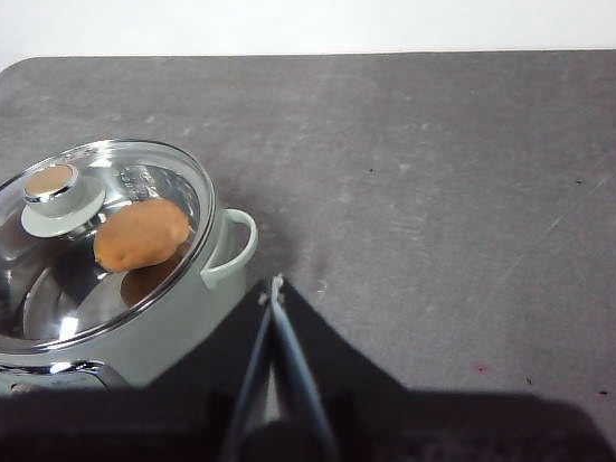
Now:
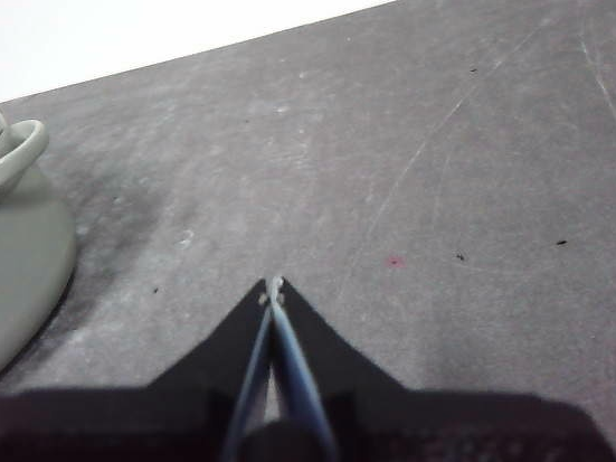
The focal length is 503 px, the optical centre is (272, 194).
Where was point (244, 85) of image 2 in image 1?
[370, 121]
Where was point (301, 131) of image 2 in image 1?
[419, 201]
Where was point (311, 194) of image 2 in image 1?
[423, 277]
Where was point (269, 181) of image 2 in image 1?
[390, 251]
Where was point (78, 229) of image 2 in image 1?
hidden
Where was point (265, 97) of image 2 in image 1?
[389, 145]
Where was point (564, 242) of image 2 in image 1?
[605, 393]
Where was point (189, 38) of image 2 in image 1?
[321, 40]
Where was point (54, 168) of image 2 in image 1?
[204, 167]
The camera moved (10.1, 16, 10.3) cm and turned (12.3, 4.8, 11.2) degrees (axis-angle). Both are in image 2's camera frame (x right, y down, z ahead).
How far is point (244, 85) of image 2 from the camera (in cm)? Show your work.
Match in image 1: (370, 121)
Lens distortion: small
With the camera's turn undone = (370, 121) rotated by (-12.3, -4.8, -11.2) degrees = (321, 216)
Shift in y = 216 − 85 = 131 px
Pixels from centre = 216 − 194 = 22 px
Depth = (focal length × move down − pixels from centre × move ahead) / shift = (503 × 16 − 22 × 10.3) / 131 = (8048 − 226.6) / 131 = 7821.4 / 131 = 59.7 cm
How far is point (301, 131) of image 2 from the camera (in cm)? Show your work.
Match in image 1: (419, 201)
Lens distortion: small
With the camera's turn undone = (419, 201) rotated by (-12.3, -4.8, -11.2) degrees = (386, 284)
Shift in y = 284 − 131 = 153 px
Pixels from centre = 284 − 194 = 90 px
Depth = (focal length × move down − pixels from centre × move ahead) / shift = (503 × 16 − 90 × 10.3) / 153 = (8048 − 927) / 153 = 7121 / 153 = 46.5 cm
